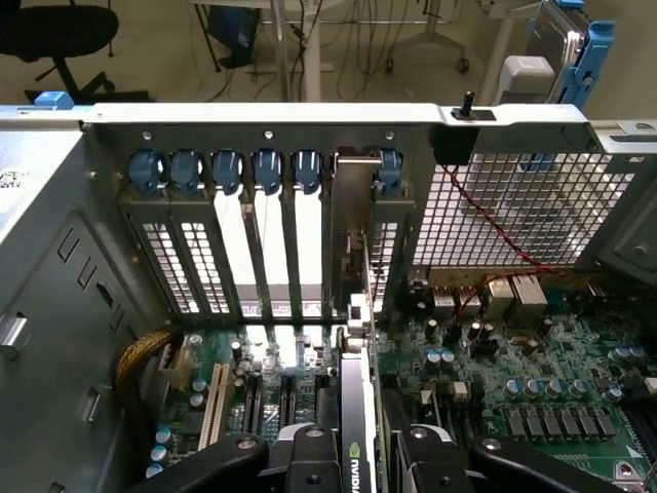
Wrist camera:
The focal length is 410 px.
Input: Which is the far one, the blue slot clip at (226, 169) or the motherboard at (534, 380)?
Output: The motherboard, it's more distant.
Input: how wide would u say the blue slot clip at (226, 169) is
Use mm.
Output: I'd say 14 millimetres.
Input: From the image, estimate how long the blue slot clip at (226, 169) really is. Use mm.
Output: It's 22 millimetres long.
